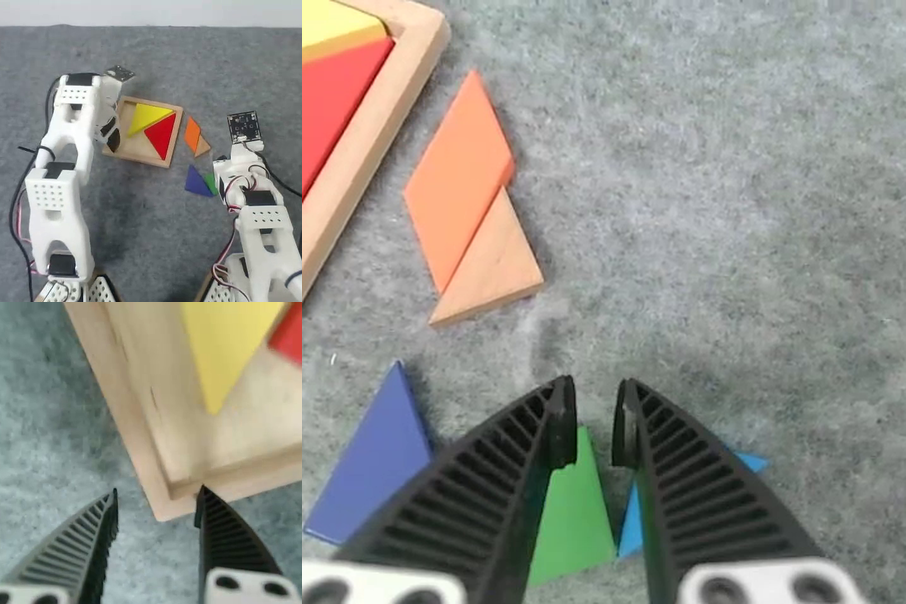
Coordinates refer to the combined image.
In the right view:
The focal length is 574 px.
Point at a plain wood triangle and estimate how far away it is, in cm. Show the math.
Position in the image: (496, 272)
Endpoints: (464, 255), (533, 293)
Span in the image = sqrt((533 - 464)**2 + (293 - 255)**2) = 79 px
Real span ~ 2.4 cm
Distance = focal length * real span / span in the image = 574 * 2.4 / 79 = 17.4 cm
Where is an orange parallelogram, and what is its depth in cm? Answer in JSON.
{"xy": [462, 177], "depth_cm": 18.2}
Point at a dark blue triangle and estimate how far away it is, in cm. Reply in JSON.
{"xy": [372, 463], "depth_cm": 15.6}
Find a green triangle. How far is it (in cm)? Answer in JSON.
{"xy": [576, 519], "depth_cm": 15.7}
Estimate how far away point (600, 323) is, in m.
0.180
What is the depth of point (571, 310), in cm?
18.0
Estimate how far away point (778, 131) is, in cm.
20.2
